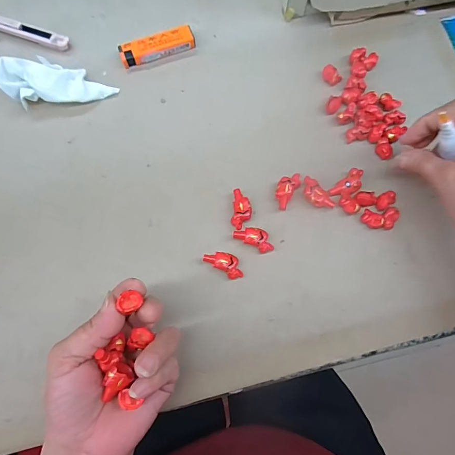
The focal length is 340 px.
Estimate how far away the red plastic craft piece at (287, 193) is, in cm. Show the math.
Edge pixels: (299, 173), (278, 208)
Actual size ≈ 3.9 cm
Size in pixels = √((299 - 278)² + (208 - 173)²) = 41 px
Depth = focal length · actual size / size in pixels = 340 · 3.9 / 41 = 32.3 cm
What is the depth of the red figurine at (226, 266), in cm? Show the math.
Edge pixels: (206, 253), (241, 277)
Actual size ≈ 3.9 cm
Size in pixels = √((241 - 206)² + (277 - 253)²) = 42 px
Depth = focal length · actual size / size in pixels = 340 · 3.9 / 42 = 31.6 cm
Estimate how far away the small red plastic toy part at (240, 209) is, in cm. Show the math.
Edge pixels: (239, 188), (236, 230)
Actual size ≈ 3.9 cm
Size in pixels = √((239 - 236)² + (230 - 188)²) = 42 px
Depth = focal length · actual size / size in pixels = 340 · 3.9 / 42 = 31.6 cm
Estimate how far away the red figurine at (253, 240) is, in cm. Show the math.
Edge pixels: (235, 230), (272, 250)
Actual size ≈ 4.0 cm
Size in pixels = √((272 - 235)² + (250 - 230)²) = 42 px
Depth = focal length · actual size / size in pixels = 340 · 4.0 / 42 = 32.4 cm
